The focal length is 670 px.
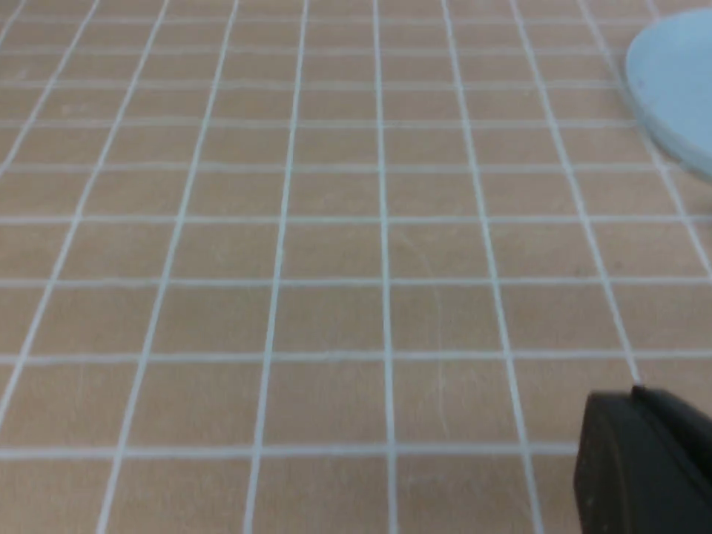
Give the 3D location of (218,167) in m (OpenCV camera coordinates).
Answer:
(-0.069, -0.050, 0.339)

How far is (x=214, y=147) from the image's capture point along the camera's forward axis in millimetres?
349

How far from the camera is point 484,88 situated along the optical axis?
392 mm

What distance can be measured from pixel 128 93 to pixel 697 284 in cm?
30.9

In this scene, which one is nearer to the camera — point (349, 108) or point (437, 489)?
point (437, 489)

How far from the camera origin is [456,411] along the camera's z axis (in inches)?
9.62

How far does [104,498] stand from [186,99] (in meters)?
0.233

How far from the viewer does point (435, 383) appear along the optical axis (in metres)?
0.253

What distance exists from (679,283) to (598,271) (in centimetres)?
3.4

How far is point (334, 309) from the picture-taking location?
277 mm

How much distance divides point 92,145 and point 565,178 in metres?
0.242

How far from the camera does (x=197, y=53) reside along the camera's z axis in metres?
0.413

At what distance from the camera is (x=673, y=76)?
15.73 inches

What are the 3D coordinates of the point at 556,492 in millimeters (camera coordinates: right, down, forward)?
(67, 76, 224)

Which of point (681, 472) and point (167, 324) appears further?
point (167, 324)

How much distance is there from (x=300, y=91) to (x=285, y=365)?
0.190 metres

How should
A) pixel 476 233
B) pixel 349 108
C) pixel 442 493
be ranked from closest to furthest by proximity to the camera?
1. pixel 442 493
2. pixel 476 233
3. pixel 349 108

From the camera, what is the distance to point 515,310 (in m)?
0.278

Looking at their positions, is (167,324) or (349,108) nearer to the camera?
(167,324)

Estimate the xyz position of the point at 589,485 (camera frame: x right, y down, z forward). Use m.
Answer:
(0.038, 0.035, 0.108)

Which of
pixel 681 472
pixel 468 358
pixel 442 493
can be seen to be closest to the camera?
pixel 681 472

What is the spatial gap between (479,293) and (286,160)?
0.410 feet

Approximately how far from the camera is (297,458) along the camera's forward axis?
0.231m
